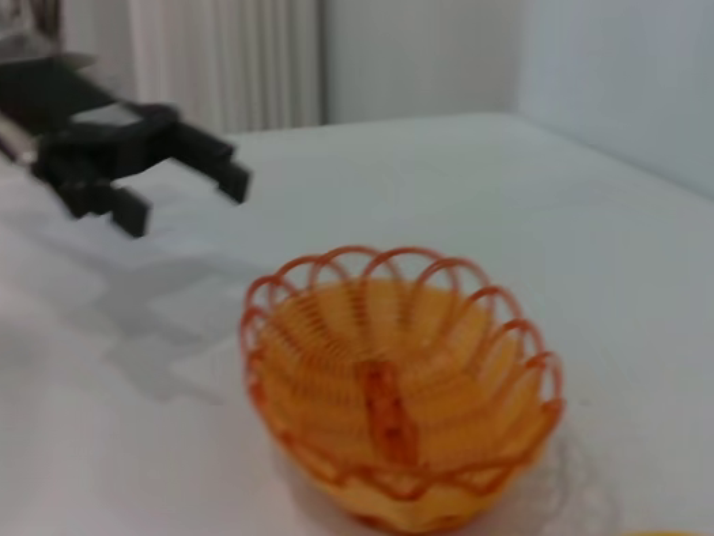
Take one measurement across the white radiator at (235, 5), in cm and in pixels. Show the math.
Physical span: about 38.2 cm
Endpoints: (133, 8), (317, 3)
Apparent span = sqrt((317 - 133)^2 + (8 - 3)^2) = 184 px
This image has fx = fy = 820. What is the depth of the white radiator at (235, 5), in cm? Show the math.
Distance = focal length * physical span / apparent span = 820 * 38.2 / 184 = 170.2 cm
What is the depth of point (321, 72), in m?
1.81
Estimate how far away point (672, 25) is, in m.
0.64
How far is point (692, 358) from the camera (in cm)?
40.5
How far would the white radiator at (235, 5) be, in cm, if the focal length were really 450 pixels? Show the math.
Distance = focal length * physical span / apparent span = 450 * 38.2 / 184 = 93.4 cm
